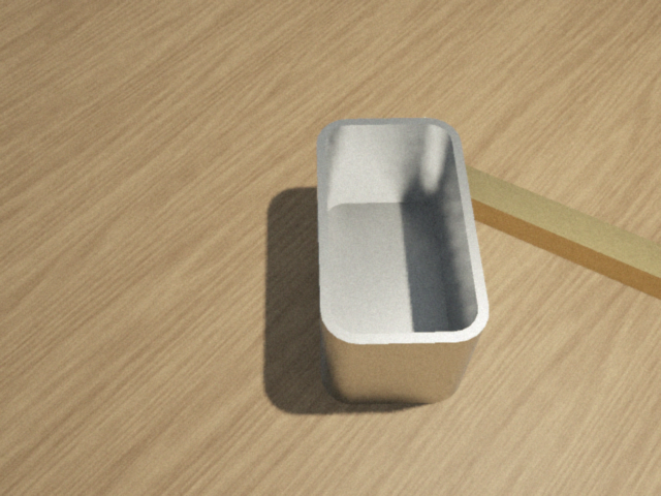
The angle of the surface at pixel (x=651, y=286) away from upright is 0 degrees.
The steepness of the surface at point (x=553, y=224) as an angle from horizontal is 0 degrees.
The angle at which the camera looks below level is 57 degrees.
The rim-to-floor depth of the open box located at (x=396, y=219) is 93 millimeters.
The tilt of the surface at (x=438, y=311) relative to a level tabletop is 0 degrees.
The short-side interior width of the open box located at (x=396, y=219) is 88 millimeters.
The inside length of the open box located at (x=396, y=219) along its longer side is 162 millimeters.
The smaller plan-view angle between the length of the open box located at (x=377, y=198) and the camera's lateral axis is 88 degrees.
